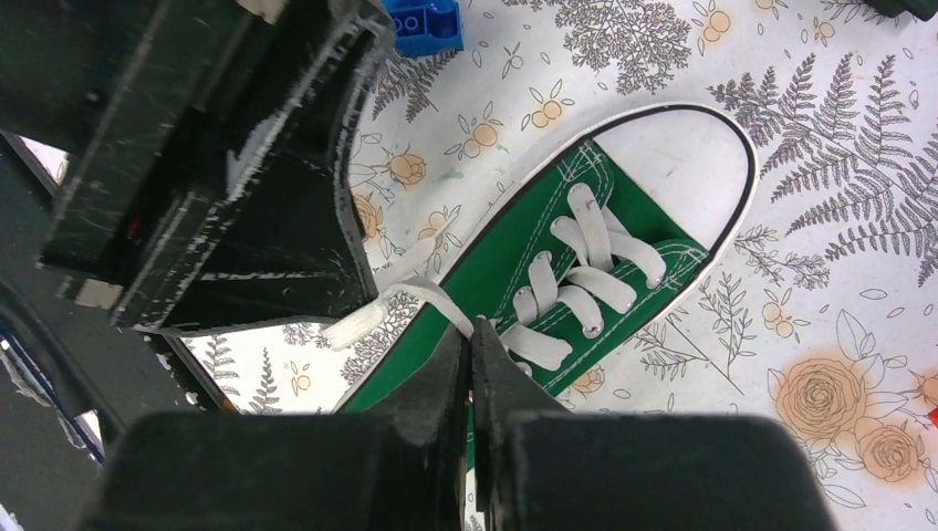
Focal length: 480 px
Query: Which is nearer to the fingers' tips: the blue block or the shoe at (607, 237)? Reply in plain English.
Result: It's the shoe.
